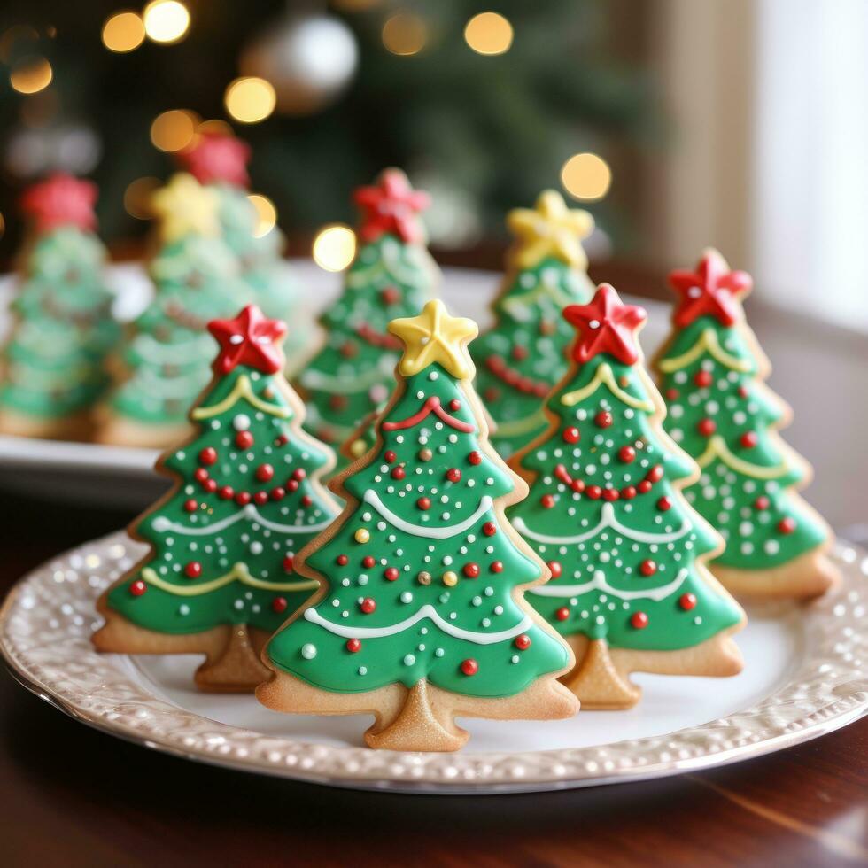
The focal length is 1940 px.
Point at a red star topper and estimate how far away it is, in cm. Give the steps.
Location: (606, 327)
Opposite edges: (563, 311), (635, 337)
Size in the image = sqrt((635 - 563)^2 + (337 - 311)^2) = 77 px
Physical size: about 1.9 cm
Distance = focal length * physical size / size in the image = 1940 * 1.9 / 77 = 47.9 cm
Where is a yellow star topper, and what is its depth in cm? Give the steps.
Location: (435, 341)
Opposite edges: (386, 327), (466, 349)
Size in the image = sqrt((466 - 386)^2 + (349 - 327)^2) = 83 px
Physical size: about 1.9 cm
Distance = focal length * physical size / size in the image = 1940 * 1.9 / 83 = 44.4 cm
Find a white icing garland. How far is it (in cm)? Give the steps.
Location: (416, 619)
Opposite edges: (305, 616), (530, 628)
Size in the image = sqrt((530 - 305)^2 + (628 - 616)^2) = 225 px
Physical size: about 5.2 cm
Distance = focal length * physical size / size in the image = 1940 * 5.2 / 225 = 44.8 cm
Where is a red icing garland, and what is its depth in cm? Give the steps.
Location: (425, 414)
Opposite edges: (383, 423), (472, 425)
Size in the image = sqrt((472 - 383)^2 + (425 - 423)^2) = 89 px
Physical size: about 2.1 cm
Distance = focal length * physical size / size in the image = 1940 * 2.1 / 89 = 45.8 cm
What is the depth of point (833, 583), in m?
0.52
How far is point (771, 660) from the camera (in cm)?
49.4
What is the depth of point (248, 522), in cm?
48.5
